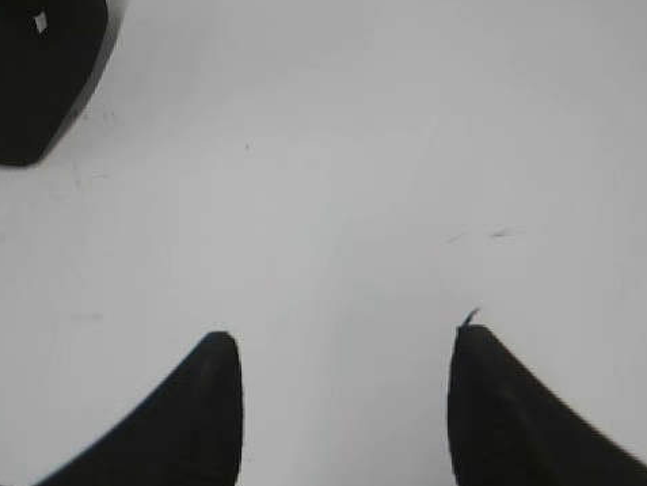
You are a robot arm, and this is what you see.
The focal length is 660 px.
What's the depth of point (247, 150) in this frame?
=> 39.5cm from the camera.
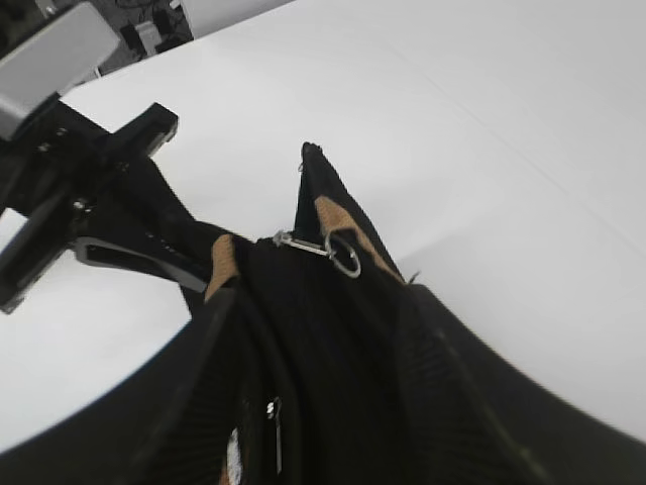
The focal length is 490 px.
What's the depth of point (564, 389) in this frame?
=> 31.5cm from the camera.
